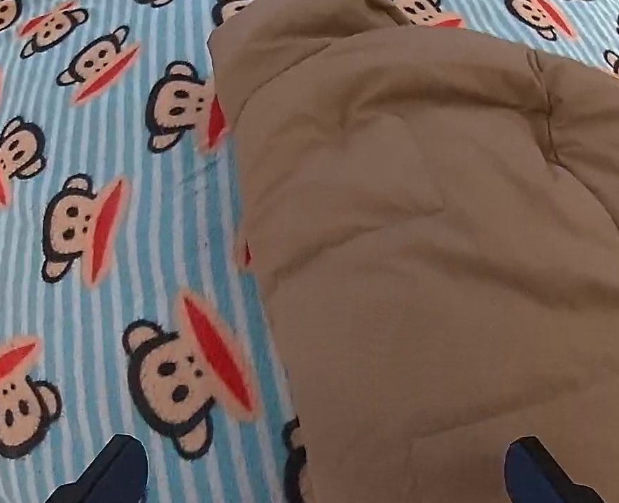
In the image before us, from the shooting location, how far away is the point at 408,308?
14.3cm

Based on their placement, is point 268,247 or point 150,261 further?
point 150,261

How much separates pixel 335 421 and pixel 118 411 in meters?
0.14

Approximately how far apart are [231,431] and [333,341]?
9.7cm

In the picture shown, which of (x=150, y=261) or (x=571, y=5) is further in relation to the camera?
(x=571, y=5)

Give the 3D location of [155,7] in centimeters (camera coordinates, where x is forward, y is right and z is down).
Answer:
(33.2, -13.9, -22.8)

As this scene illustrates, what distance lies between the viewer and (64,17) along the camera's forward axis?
0.34 m

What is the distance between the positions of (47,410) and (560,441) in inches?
10.43

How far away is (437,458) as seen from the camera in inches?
4.86

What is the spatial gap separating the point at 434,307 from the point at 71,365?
0.21 m

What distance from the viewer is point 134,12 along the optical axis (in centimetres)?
33.4

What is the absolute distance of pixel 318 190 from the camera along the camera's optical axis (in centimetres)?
17.2

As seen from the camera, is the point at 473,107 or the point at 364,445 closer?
the point at 364,445

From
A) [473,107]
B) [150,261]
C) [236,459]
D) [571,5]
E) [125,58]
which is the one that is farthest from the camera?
[571,5]

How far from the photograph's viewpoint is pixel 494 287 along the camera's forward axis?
139 mm

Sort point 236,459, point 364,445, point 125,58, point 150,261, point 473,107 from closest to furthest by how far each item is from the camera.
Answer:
point 364,445, point 473,107, point 236,459, point 150,261, point 125,58

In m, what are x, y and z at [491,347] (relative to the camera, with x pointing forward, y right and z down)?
(0.131, 0.060, 0.031)

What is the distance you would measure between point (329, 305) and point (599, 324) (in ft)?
0.33

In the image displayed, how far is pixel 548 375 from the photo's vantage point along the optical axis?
124mm

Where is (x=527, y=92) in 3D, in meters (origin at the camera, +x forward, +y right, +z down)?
(0.165, 0.095, -0.074)

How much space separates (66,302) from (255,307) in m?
0.12

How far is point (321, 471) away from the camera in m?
0.14

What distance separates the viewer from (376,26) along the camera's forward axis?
213 mm
